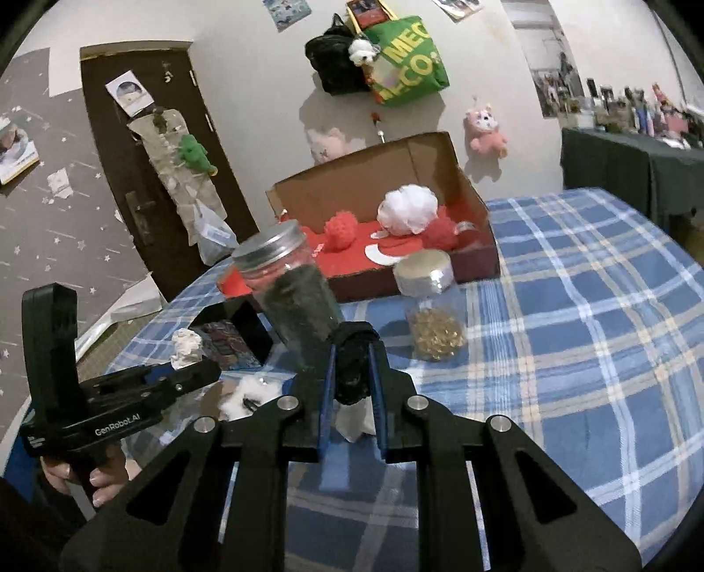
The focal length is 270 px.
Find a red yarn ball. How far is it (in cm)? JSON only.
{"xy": [341, 229], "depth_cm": 41.6}
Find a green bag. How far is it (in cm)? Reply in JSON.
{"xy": [407, 72], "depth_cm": 81.3}
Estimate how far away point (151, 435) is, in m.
0.20
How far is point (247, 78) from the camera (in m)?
1.14
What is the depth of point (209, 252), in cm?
119.7
